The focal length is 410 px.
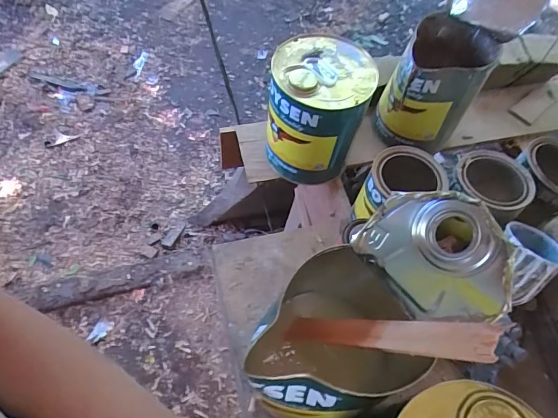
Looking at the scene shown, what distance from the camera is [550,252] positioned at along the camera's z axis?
53.4 centimetres

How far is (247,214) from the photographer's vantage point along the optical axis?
144.6cm

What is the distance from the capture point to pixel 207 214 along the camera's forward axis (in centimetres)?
146.9

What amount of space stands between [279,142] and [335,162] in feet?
0.34

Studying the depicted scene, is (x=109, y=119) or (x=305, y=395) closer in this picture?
(x=305, y=395)

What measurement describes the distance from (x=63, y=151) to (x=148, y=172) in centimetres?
33.6

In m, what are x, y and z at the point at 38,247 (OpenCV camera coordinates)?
(-0.840, 0.134, 1.447)

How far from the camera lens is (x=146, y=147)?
5.517ft

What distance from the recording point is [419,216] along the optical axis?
38.5cm

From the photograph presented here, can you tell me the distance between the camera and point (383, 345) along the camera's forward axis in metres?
0.39

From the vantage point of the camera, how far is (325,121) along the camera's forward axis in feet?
2.01

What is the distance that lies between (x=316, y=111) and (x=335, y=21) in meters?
1.71

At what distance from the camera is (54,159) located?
1.59 metres

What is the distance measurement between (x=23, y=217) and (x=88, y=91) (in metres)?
0.58

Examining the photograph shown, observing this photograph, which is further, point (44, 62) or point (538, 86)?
point (44, 62)

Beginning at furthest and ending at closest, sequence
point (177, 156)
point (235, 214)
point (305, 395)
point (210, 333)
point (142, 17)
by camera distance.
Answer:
point (142, 17), point (177, 156), point (235, 214), point (210, 333), point (305, 395)

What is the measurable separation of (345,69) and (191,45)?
1502mm

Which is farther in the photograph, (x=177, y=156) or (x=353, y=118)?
(x=177, y=156)

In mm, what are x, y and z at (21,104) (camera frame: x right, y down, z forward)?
(-1004, -409, 1617)

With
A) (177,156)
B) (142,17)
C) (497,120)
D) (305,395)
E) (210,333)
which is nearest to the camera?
(305,395)

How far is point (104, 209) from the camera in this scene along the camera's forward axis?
1.54 m

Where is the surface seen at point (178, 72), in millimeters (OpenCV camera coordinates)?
(-449, -612, 1850)

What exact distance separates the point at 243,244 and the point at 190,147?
1.17 meters
